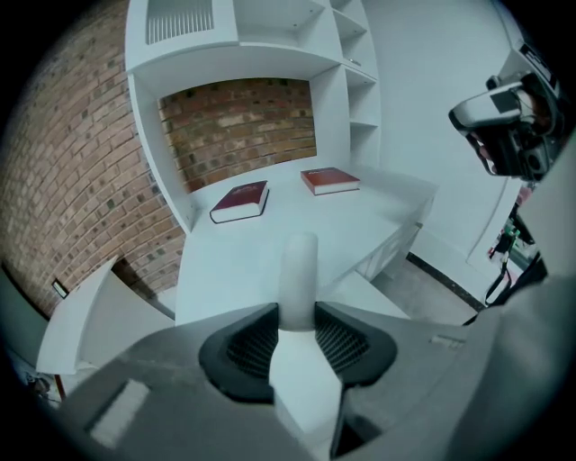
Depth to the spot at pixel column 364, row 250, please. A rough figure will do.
22 centimetres
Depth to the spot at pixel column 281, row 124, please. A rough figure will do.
59 centimetres
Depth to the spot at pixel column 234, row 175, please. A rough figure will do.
61 centimetres
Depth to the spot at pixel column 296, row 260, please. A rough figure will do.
12 centimetres
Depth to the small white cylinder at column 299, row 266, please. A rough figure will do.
12 centimetres
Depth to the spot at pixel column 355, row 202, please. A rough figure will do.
37 centimetres
